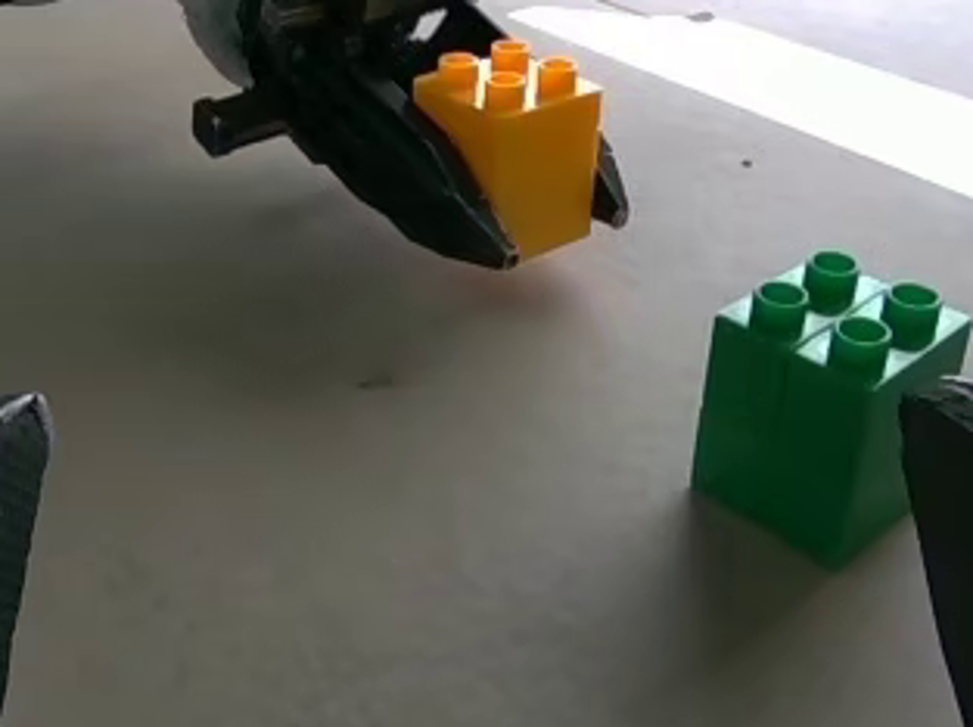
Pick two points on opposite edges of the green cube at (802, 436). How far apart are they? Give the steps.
True span ≈ 4.7 cm
Endpoints: (768, 525), (863, 279)
Span in the image = √((863 - 768)² + (525 - 279)²) = 264 px
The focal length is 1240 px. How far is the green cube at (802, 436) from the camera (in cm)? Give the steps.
Distance from the camera = focal length × true span / span in the image = 1240 × 4.7 / 264 = 22.1 cm
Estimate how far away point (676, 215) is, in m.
0.312
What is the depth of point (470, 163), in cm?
28.6
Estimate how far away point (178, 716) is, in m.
0.188
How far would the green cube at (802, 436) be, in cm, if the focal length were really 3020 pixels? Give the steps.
Distance from the camera = focal length × true span / span in the image = 3020 × 4.7 / 264 = 53.8 cm
